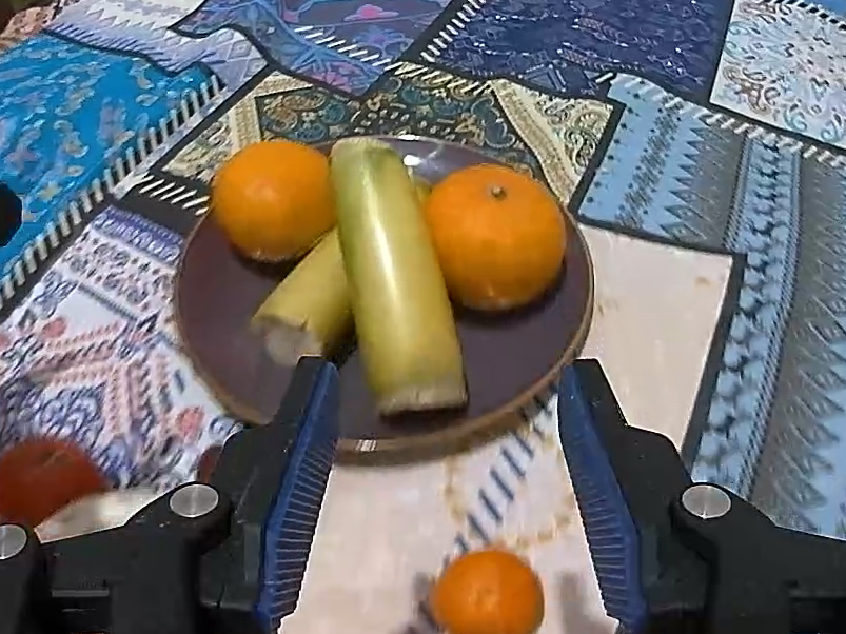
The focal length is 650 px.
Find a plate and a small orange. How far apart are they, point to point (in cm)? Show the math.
Plate: pixel (517, 352), depth ≈ 26.8 cm
Small orange: pixel (272, 200), depth ≈ 28.9 cm
Offset in the image plane ≈ 12.6 cm
Depth offset = 28.9 − 26.8 = 2.1 cm
Straight-line distance = √(offset in the image plane² + depth offset²) = √(12.6² + 2.1²) = 12.8 cm
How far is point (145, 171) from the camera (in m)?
0.37
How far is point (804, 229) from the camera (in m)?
0.32
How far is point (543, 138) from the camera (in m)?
0.39
